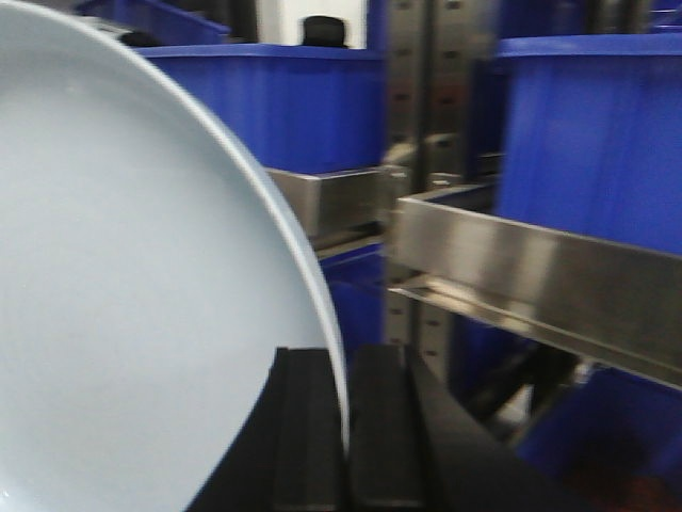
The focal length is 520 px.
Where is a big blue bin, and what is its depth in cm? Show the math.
Location: (593, 146)
Endpoints: (589, 36), (589, 234)
Size in the image = 234 - 36 = 198 px
Real size ≈ 15.4 cm
Distance from the camera = focal length * real size / size in the image = 520 * 15.4 / 198 = 40.4 cm
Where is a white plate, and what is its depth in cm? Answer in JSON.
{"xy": [160, 269], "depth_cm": 15.0}
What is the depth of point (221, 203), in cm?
14.1
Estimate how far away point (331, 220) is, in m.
0.677
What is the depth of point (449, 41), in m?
0.572
